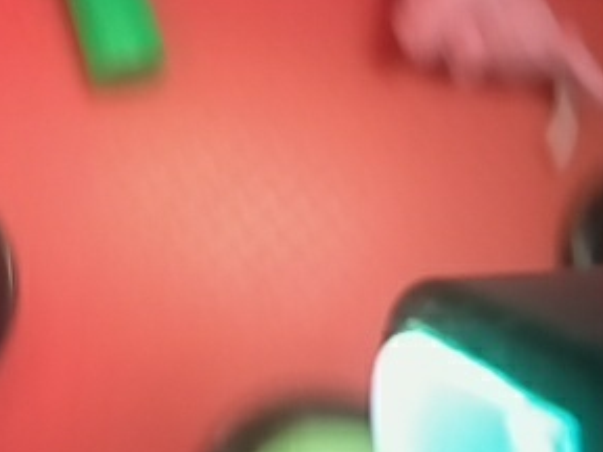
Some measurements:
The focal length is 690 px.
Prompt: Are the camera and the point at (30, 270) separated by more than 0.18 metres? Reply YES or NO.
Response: YES.

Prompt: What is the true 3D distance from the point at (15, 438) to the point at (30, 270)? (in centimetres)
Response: 5.8 centimetres or so.

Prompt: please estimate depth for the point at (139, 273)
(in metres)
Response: Maybe 0.251 metres.

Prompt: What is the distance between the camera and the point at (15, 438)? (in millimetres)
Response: The depth is 234 millimetres.

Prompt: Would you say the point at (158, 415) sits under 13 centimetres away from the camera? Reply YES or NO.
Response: NO.

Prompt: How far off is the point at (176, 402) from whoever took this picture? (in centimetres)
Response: The point at (176, 402) sits about 24.9 centimetres away.

